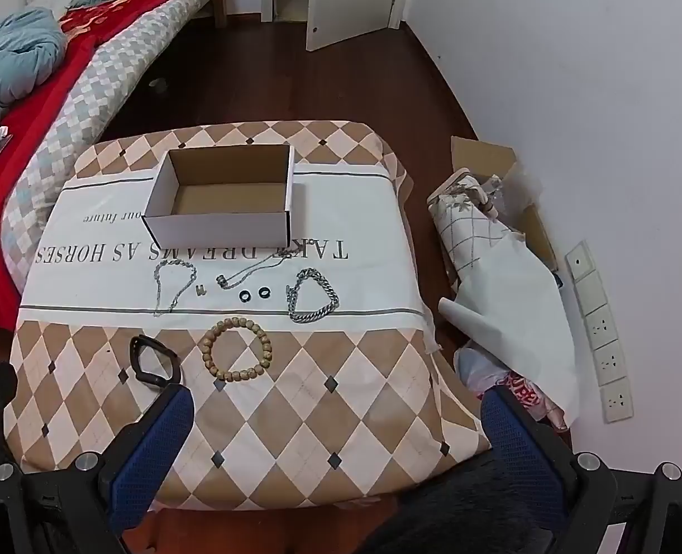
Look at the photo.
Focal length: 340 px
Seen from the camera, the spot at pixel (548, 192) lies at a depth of 33 inches.
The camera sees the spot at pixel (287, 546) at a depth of 23 inches.
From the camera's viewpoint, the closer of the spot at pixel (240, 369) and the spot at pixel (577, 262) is the spot at pixel (240, 369).
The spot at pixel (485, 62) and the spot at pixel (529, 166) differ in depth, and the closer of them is the spot at pixel (529, 166).
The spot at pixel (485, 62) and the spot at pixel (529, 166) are 21 inches apart.
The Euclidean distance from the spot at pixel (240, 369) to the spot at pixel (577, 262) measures 32 inches.
